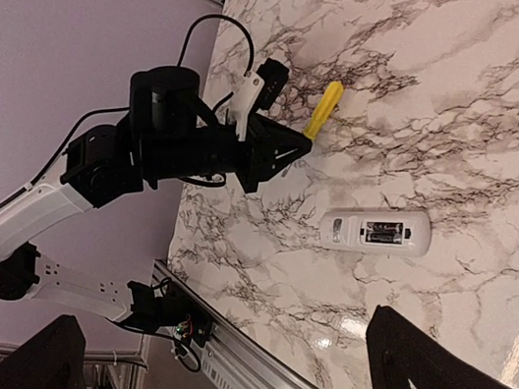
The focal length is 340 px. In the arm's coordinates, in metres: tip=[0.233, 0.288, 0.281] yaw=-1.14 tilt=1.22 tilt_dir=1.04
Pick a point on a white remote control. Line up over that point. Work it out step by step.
White remote control: at (396, 233)
Going straight down, the gripper lands at: (478, 286)
Offset right in the picture ≈ -0.072 m
Offset up in the picture ≈ 0.068 m
Picture right, in the arm's axes = (cos(yaw), sin(yaw)) = (cos(-1.14), sin(-1.14)) = (0.418, -0.909)
Picture up, in the arm's axes = (-sin(yaw), cos(yaw)) = (0.909, 0.418)
Move = offset right · picture right + offset up · picture up = -0.072 · (0.418, -0.909) + 0.068 · (0.909, 0.418) = (0.032, 0.094) m
Target = tip + move = (0.233, 0.288) + (0.032, 0.094) = (0.265, 0.382) m
Length of the move = √(0.032² + 0.094²) = 0.099 m
Lined up to begin with (within 0.02 m)? 0.099 ≥ 0.02, so no
